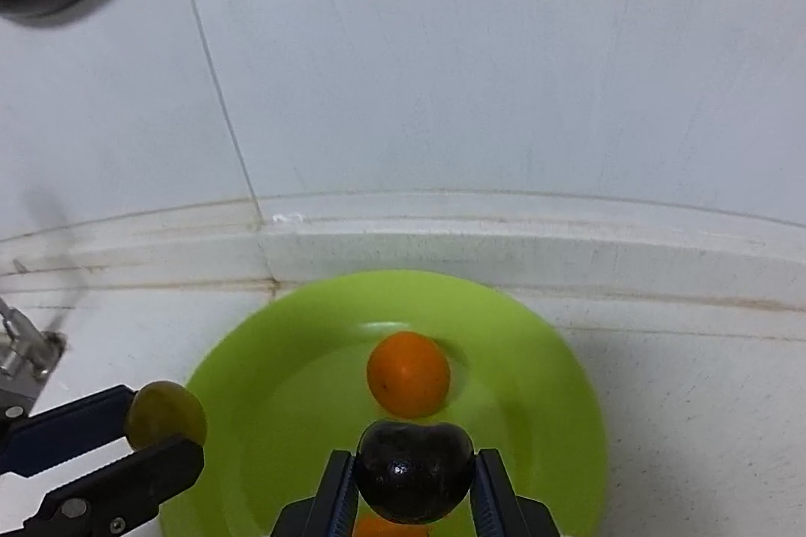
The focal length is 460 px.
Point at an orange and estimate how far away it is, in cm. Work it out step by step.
Pixel: (405, 369)
Edges: (366, 374), (449, 374)
Span in pixels = 449 − 366 = 83 px
Physical span ≈ 3.7 cm
Depth = focal length × physical span / span in pixels = 460 × 3.7 / 83 = 20.5 cm
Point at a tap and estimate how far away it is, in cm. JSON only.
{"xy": [33, 345], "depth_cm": 28.7}
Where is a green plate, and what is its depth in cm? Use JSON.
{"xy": [284, 393], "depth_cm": 24.3}
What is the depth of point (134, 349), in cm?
28.8
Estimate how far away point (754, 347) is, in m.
0.235
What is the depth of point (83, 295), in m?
0.341
